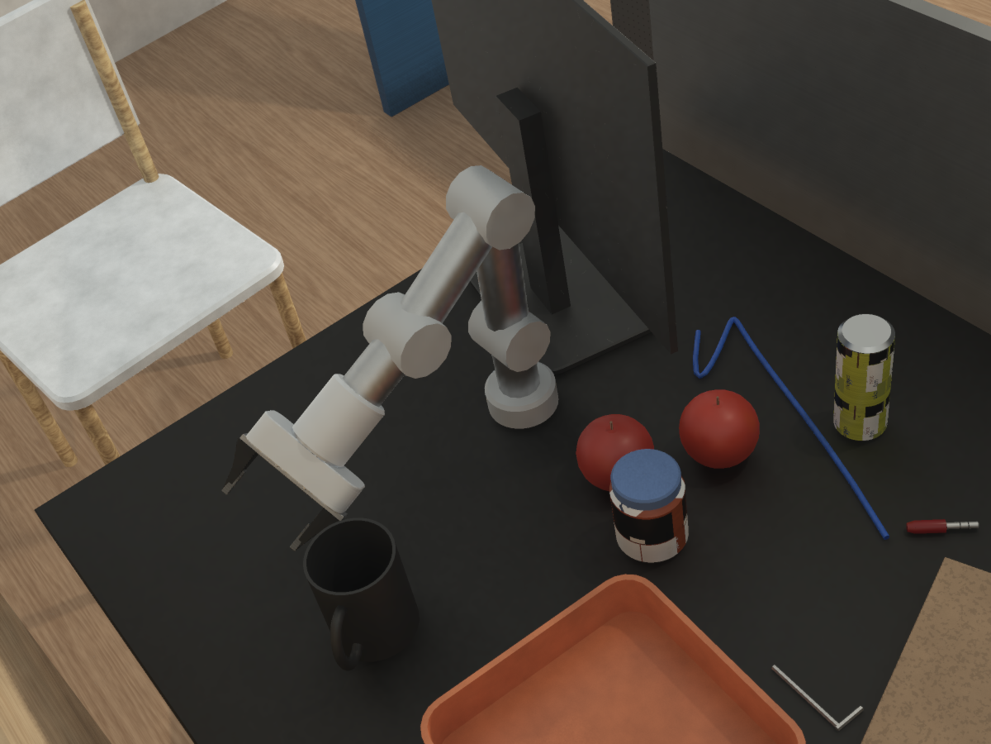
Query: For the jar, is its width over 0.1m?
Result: no
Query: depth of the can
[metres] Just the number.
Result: 1.24
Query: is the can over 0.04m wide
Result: yes
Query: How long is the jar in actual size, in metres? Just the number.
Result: 0.11
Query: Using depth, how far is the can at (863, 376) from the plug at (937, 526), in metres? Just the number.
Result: 0.16
